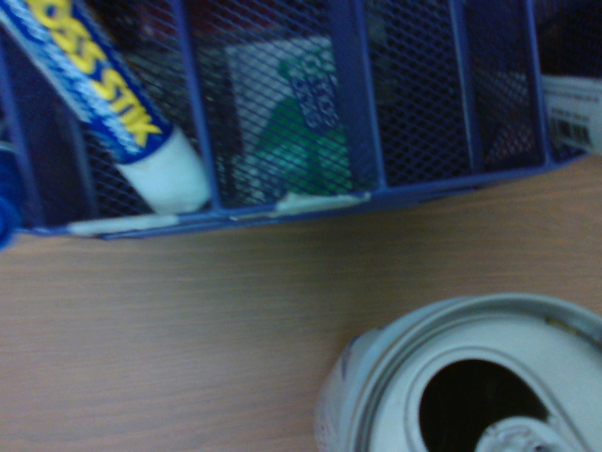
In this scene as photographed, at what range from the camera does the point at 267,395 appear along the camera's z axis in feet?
0.886

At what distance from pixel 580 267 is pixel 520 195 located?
0.150 ft

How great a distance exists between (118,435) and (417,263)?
0.512ft

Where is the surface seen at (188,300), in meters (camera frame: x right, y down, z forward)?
(-0.053, 0.037, 0.266)

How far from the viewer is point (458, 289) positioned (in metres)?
0.270

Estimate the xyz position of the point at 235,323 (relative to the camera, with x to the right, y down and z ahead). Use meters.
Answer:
(-0.031, 0.048, 0.268)

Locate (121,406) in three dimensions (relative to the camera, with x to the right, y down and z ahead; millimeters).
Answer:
(-82, 85, 263)

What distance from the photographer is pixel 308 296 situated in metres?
0.271

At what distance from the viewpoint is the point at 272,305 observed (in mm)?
270

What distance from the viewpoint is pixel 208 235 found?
261mm

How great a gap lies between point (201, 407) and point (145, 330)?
4.5cm

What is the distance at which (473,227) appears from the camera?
0.271m

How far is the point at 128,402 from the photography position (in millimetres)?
263

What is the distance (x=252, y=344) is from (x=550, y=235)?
5.94 inches

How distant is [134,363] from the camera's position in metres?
0.264

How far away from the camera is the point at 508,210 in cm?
27.3
